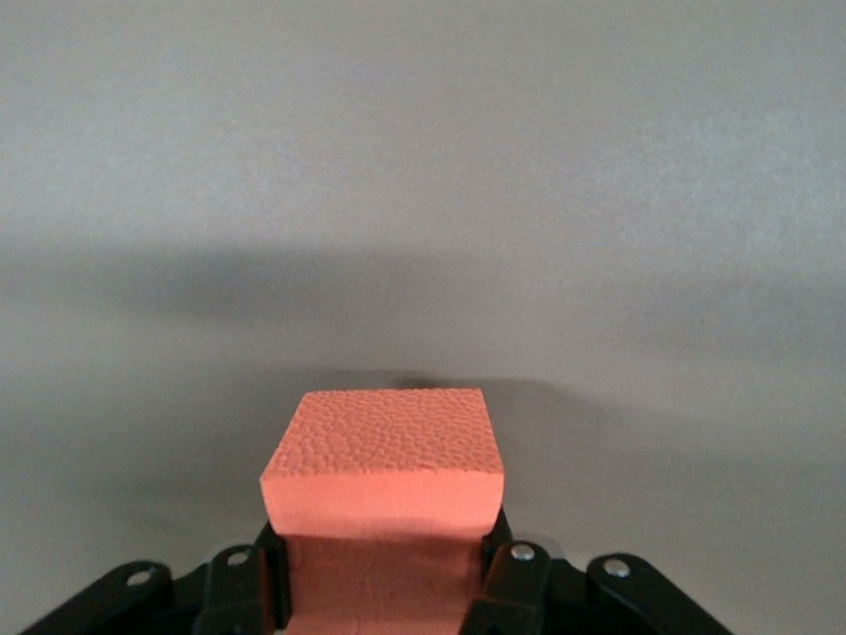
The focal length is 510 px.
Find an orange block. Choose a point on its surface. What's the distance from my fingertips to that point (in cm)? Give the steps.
Where the fingertips would meet: at (392, 505), depth ~ 16.4 cm
Orange block: at (384, 482), depth ~ 12.1 cm
Ahead = object depth - fingertip depth = 12.1 - 16.4 = -4.3 cm
Right of the fingertips ~ 0.1 cm
Down from the fingertips ~ -2.1 cm
Total distance = sqrt(ahead**2 + right**2 + down**2) = sqrt((-4.3)**2 + 0.1**2 + (-2.1)**2) = 4.8 cm
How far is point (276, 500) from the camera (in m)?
0.122
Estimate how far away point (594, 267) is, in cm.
20.0
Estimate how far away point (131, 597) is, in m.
0.100
